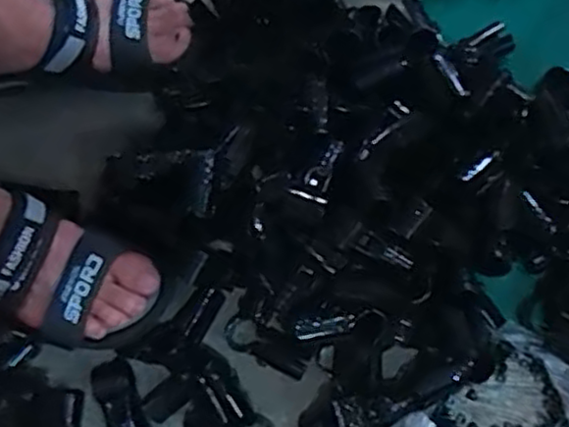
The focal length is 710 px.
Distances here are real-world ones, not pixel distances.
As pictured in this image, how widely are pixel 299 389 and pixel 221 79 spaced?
30.9 cm

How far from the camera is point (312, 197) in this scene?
0.590 m

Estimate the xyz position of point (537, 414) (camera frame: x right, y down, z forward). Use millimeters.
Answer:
(237, 189, 660)

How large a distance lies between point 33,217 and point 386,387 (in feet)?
1.169

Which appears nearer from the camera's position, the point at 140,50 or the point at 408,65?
the point at 408,65

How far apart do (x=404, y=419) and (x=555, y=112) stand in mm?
310

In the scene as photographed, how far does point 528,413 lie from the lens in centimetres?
66.1

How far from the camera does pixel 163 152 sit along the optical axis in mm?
695

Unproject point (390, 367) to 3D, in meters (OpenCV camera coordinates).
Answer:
(0.099, 0.144, 0.665)

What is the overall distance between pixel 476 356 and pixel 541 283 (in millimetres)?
102

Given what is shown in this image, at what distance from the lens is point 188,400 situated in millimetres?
675

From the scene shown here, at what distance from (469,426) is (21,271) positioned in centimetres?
43.0

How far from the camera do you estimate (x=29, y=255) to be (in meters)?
0.655

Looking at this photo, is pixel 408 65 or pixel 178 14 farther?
pixel 178 14

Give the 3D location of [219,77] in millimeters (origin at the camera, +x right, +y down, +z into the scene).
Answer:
(-64, -134, 706)

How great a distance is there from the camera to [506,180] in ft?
1.942

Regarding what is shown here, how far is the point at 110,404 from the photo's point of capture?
675 millimetres

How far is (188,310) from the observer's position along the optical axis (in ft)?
2.273

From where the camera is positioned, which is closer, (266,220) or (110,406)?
(266,220)

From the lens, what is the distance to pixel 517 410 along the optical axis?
2.177ft

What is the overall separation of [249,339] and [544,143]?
13.10 inches
